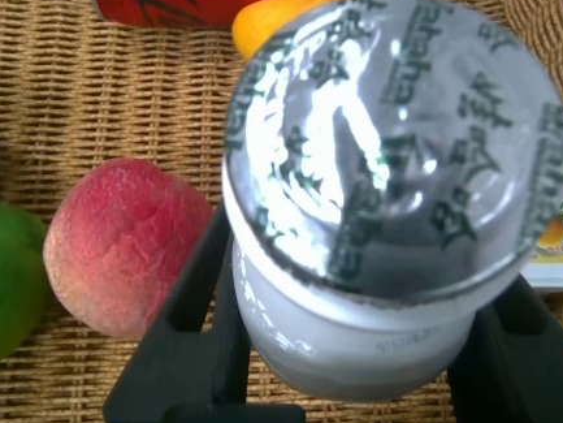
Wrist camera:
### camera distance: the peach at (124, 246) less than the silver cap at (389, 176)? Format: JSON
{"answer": false}

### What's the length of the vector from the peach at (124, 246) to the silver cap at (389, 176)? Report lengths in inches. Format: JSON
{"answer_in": 4.2}

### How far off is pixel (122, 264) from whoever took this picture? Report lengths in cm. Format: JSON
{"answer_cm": 14.1}

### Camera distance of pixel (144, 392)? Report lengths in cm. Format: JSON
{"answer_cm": 7.8}

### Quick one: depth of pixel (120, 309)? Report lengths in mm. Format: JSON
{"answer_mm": 145}

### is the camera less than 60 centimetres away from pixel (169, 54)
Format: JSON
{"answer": true}

